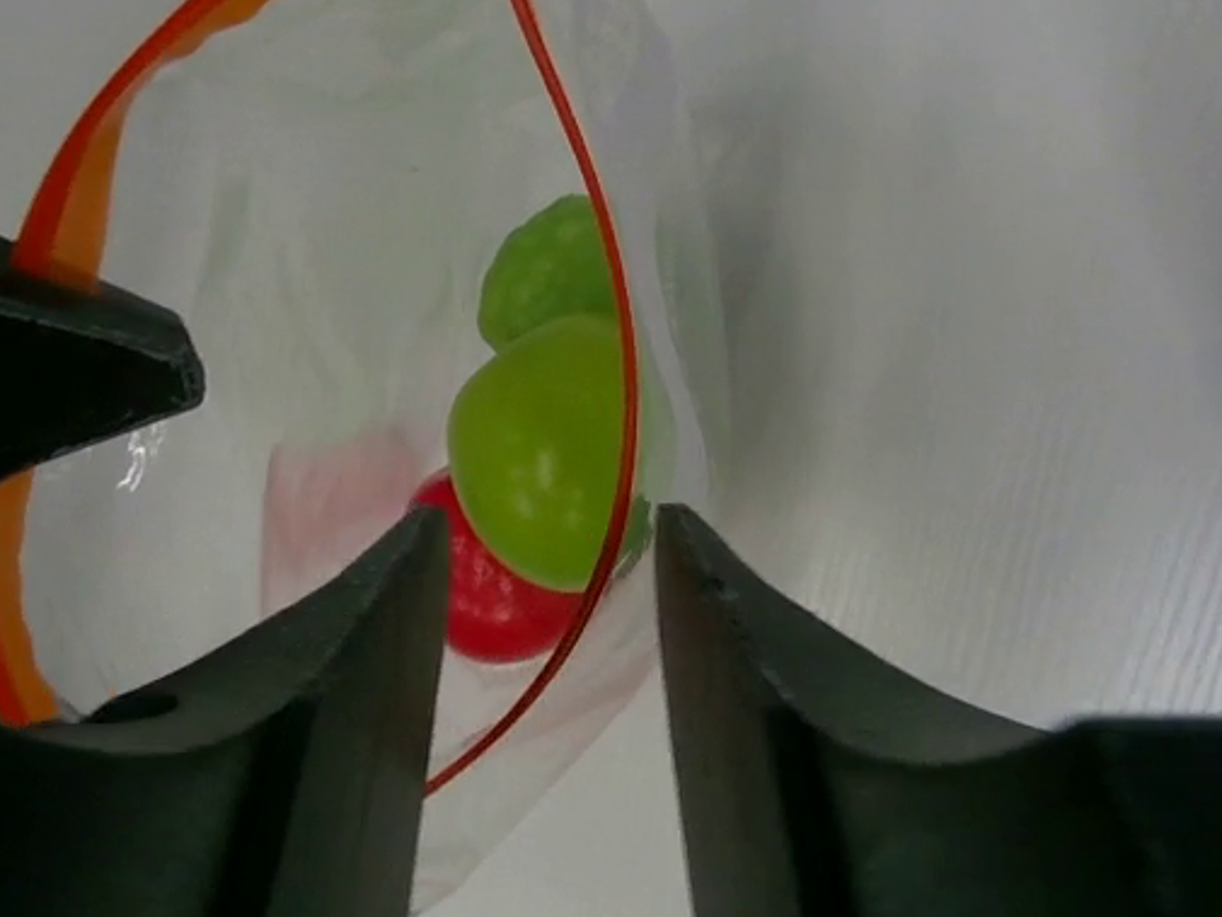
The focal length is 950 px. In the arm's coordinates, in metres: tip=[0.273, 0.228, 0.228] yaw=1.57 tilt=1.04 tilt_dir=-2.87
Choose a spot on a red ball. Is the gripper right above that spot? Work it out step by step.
Red ball: pixel (506, 620)
Where the gripper would land: (799, 509)
Offset right in the image ≈ -0.084 m
Offset up in the image ≈ -0.037 m
Image right, in the arm's axes = (cos(yaw), sin(yaw)) = (cos(1.57), sin(1.57)) = (0.001, 1.000)
Image up, in the arm's axes = (-sin(yaw), cos(yaw)) = (-1.000, 0.001)
Move = offset right × image right + offset up × image up = -0.084 × (0.001, 1.000) + (-0.037) × (-1.000, 0.001) = (0.037, -0.084) m
New position = tip + move = (0.273, 0.228) + (0.037, -0.084) = (0.310, 0.144) m
Length of the move = √(0.037² + (-0.084)²) = 0.092 m
Lined up (within 0.02 m)? 0.092 ≥ 0.02, so no
